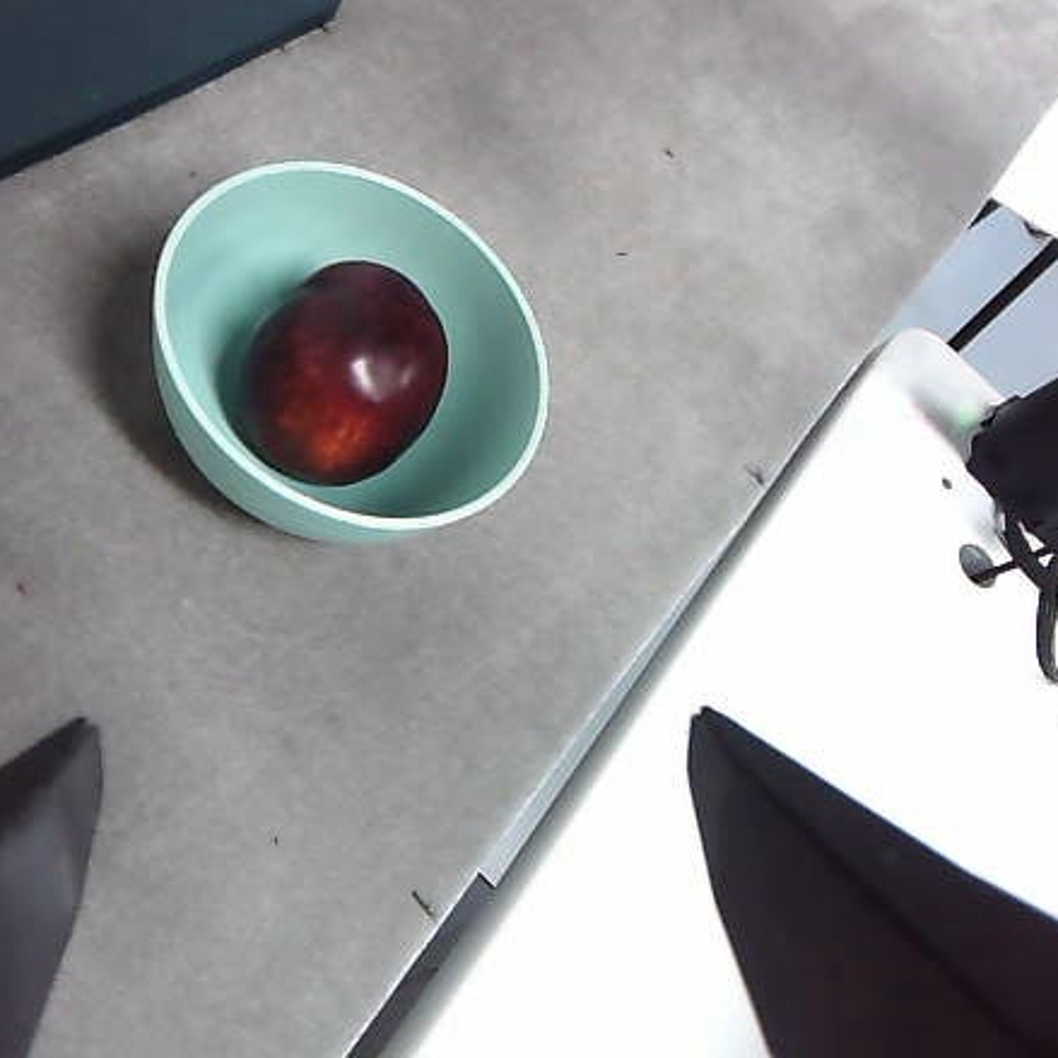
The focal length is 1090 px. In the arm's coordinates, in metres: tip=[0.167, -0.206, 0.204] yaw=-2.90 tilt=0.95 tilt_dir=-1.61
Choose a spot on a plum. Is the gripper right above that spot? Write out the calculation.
Plum: at (343, 372)
Where the gripper would land: (141, 961)
Offset right in the image ≈ 0.029 m
Offset up in the image ≈ 0.146 m
Image right, in the arm's axes = (cos(yaw), sin(yaw)) = (cos(-2.90), sin(-2.90)) = (-0.971, -0.239)
Image up, in the arm's axes = (-sin(yaw), cos(yaw)) = (0.239, -0.971)
Move = offset right × image right + offset up × image up = 0.029 × (-0.971, -0.239) + 0.146 × (0.239, -0.971) = (0.007, -0.149) m
New position = tip + move = (0.167, -0.206) + (0.007, -0.149) = (0.174, -0.355) m
Distance to move = √(0.007² + (-0.149)²) = 0.149 m
Lined up (within 0.02 m)? 0.149 ≥ 0.02, so no
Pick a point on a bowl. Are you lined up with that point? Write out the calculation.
Bowl: at (504, 336)
Where the gripper would land: (141, 961)
Offset right in the image ≈ 0.084 m
Offset up in the image ≈ 0.178 m
Image right, in the arm's axes = (cos(yaw), sin(yaw)) = (cos(-2.90), sin(-2.90)) = (-0.971, -0.239)
Image up, in the arm's axes = (-sin(yaw), cos(yaw)) = (0.239, -0.971)
Move = offset right × image right + offset up × image up = 0.084 × (-0.971, -0.239) + 0.178 × (0.239, -0.971) = (-0.039, -0.193) m
New position = tip + move = (0.167, -0.206) + (-0.039, -0.193) = (0.128, -0.399) m
Distance to move = √((-0.039)² + (-0.193)²) = 0.197 m
Lined up (within 0.02 m)? 0.197 ≥ 0.02, so no
